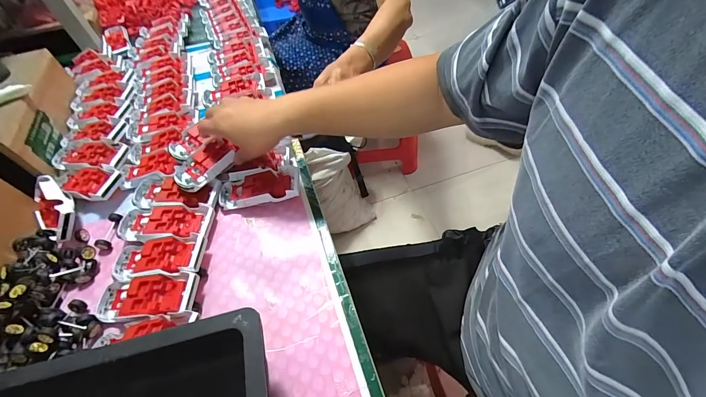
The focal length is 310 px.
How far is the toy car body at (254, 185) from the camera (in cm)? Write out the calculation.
Opposite edges: (219, 194), (299, 182)
Physical size ≈ 12.9 cm
Size in the image = √((299 − 219)² + (194 − 182)²) = 81 px
Distance = focal length × physical size ÷ size in the image = 310 × 12.9 ÷ 81 = 49.4 cm
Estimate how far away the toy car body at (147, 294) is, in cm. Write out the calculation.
Opposite edges: (98, 304), (197, 288)
Physical size ≈ 12.8 cm
Size in the image = √((197 − 98)² + (304 − 288)²) = 100 px
Distance = focal length × physical size ÷ size in the image = 310 × 12.8 ÷ 100 = 39.7 cm
